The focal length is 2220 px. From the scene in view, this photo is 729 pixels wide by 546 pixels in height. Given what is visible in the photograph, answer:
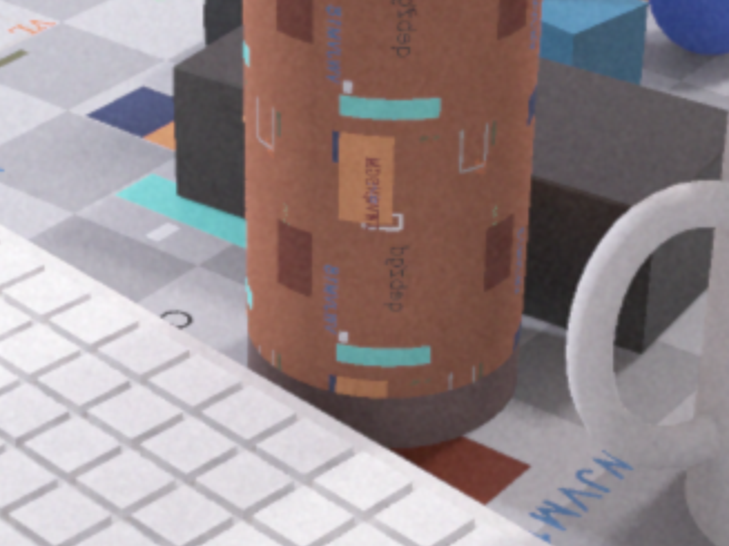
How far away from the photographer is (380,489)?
502 mm

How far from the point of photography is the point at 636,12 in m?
0.688

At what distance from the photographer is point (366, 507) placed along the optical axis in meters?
0.496

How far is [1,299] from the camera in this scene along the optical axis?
574 millimetres

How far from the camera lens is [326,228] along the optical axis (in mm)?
516

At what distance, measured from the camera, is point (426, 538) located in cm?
48.7

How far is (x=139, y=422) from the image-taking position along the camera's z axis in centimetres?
52.3

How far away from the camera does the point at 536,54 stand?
0.517 meters
